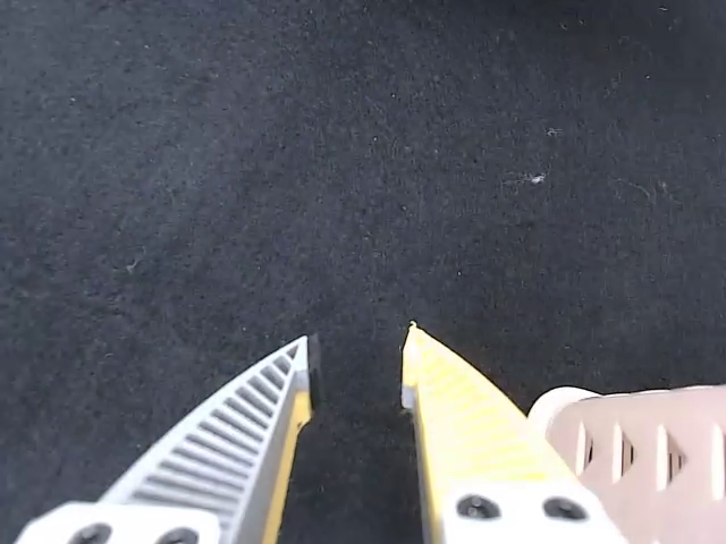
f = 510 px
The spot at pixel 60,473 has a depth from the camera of 161 mm.
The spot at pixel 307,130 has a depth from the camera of 225 mm.
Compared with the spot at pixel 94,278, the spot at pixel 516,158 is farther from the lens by 54 mm.
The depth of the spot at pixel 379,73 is 245 mm.
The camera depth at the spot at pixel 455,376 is 116 mm.
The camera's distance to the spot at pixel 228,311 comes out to 189 mm.
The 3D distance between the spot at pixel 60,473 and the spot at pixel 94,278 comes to 66 mm.
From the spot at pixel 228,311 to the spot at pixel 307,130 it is 88 mm.
